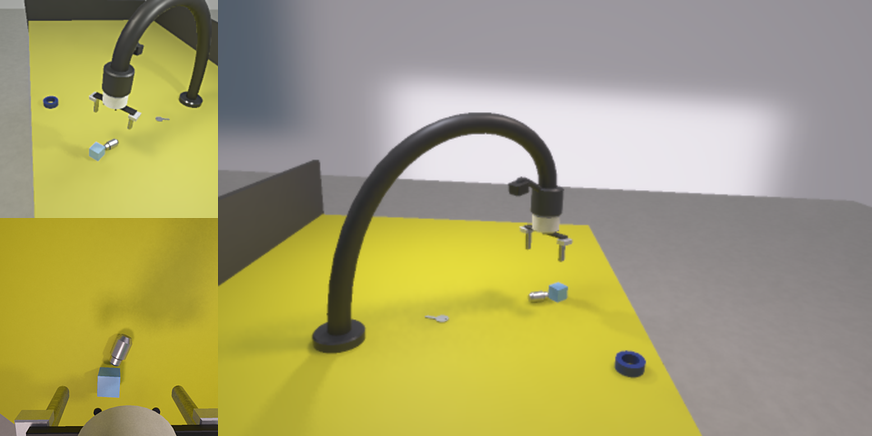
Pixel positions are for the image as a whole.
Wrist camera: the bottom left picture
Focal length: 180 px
Q1. What is the direct line distance between the plug at (120, 349) and point (37, 260)?
[A] 1.9 inches
[B] 4.4 inches
[C] 6.8 inches
[D] 2.9 inches
A1. C

Q2. What is the distance between the camera and point (13, 362)?
[A] 11.3 inches
[B] 6.0 inches
A2. A

Q3. I want to know how far point (89, 352) is from the camera.
[A] 4.3 inches
[B] 11.0 inches
[C] 6.8 inches
A3. B

Q4. Compute the depth of the plug at (120, 349) in camera coordinates.
[A] 5.6 inches
[B] 9.8 inches
A4. B

Q5. So how far is point (123, 273) from the block at (108, 382)?
[A] 15.0 inches
[B] 9.6 inches
[C] 6.2 inches
A5. C

Q6. quick q: the block at (108, 382) under 20 inches from the cam?
[A] Yes
[B] No
A6. A

Q7. If you measured straight from point (13, 362) to point (89, 352) with a ruler, what would you get?
[A] 4.8 inches
[B] 7.3 inches
A7. A

